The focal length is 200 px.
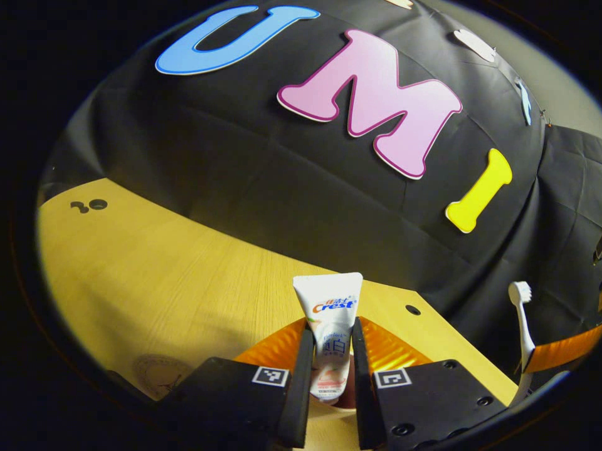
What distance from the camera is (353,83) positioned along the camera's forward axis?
0.284 meters

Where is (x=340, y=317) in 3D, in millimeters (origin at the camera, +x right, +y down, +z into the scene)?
(21, 63, 107)

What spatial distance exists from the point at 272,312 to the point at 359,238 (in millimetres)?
279

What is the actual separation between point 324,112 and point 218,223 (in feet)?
1.124

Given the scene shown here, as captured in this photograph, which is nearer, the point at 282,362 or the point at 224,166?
the point at 282,362

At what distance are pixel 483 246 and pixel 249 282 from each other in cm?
74.0

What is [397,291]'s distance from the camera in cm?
55.2

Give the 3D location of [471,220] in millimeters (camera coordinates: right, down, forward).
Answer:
(499, -22, 436)

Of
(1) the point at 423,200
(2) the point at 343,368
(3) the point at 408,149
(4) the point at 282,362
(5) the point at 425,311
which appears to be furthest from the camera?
(5) the point at 425,311

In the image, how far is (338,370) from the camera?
0.364 ft

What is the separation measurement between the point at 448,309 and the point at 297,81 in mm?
1017

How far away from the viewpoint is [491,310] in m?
0.470

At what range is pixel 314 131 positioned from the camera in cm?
33.3

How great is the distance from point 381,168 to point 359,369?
39.6 cm

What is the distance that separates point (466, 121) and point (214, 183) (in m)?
0.623

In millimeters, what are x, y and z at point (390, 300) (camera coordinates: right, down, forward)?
(240, 238, 476)

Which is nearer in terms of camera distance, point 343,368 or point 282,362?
point 282,362

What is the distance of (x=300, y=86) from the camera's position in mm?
284

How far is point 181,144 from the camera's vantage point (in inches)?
12.86

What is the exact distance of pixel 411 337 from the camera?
0.329 m

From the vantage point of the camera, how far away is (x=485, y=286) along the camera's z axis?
509 mm

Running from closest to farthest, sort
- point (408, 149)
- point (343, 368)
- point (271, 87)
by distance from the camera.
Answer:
1. point (343, 368)
2. point (271, 87)
3. point (408, 149)

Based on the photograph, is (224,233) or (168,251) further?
(224,233)
